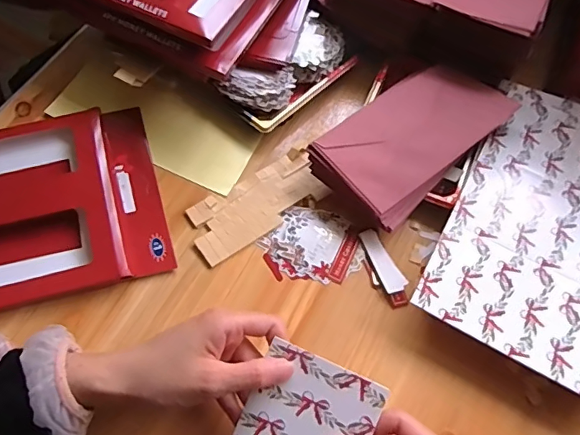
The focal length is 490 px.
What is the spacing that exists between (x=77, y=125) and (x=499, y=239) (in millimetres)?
409

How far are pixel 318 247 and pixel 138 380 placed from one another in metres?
0.205

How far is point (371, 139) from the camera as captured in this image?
0.470 m

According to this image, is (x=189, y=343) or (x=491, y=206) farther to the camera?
(x=491, y=206)

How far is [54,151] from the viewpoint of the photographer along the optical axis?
463 millimetres

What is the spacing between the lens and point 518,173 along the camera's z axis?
484mm

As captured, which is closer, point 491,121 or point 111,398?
point 111,398

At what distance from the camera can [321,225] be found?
18.35 inches

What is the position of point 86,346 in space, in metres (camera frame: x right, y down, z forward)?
(-0.171, 0.108, 0.383)

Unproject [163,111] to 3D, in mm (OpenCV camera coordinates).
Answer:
(-138, -116, 514)

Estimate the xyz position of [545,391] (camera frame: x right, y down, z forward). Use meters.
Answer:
(0.196, 0.137, 0.422)

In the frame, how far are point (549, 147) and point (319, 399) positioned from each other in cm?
33.0

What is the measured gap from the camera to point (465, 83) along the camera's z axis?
53.5 centimetres

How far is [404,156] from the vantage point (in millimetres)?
466

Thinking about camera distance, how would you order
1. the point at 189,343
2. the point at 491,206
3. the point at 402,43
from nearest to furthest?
the point at 189,343, the point at 491,206, the point at 402,43

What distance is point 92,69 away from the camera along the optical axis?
514 mm

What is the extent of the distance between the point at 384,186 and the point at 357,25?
0.198 metres

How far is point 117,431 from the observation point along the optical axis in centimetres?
35.7

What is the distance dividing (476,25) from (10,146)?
0.471m

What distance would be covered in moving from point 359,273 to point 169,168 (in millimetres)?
208

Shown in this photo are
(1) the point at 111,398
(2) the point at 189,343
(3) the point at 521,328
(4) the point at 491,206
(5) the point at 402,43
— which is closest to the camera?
(2) the point at 189,343

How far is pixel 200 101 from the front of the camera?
0.520 meters
